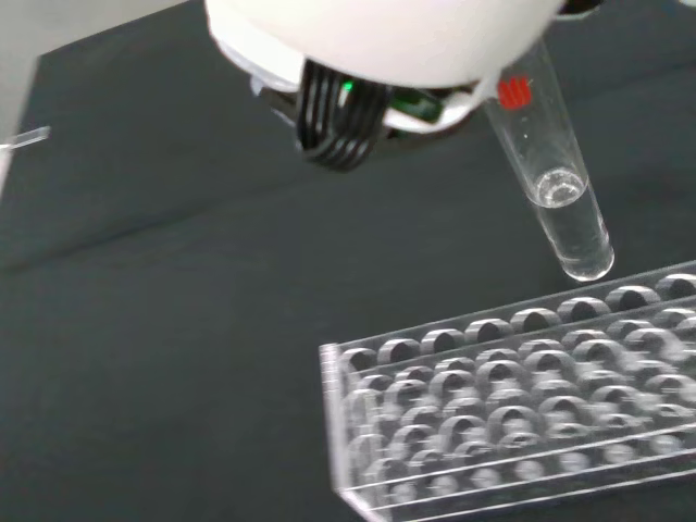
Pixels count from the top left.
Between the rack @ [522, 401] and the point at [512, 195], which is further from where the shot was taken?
I'd go with the point at [512, 195].
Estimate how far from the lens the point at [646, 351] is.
0.37 m.
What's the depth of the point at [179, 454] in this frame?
I'd say 0.44 m.
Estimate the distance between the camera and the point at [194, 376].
Roughly 0.47 m.
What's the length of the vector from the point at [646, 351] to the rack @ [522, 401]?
Around 0.07 m.
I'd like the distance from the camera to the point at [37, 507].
Close to 0.45 m.
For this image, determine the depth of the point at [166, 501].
Around 0.42 m.
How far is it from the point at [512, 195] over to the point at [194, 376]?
Straight line: 0.26 m.
